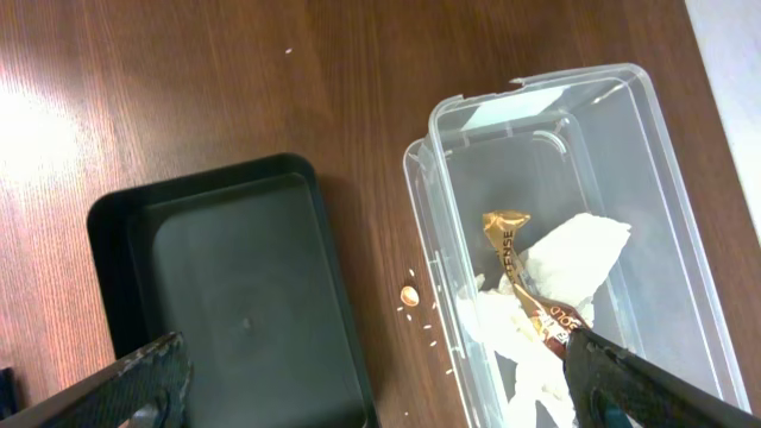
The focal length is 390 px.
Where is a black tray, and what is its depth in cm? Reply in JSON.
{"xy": [212, 243], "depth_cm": 35.2}
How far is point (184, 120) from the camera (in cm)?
36.2
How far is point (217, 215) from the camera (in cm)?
35.5
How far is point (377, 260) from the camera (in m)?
0.37
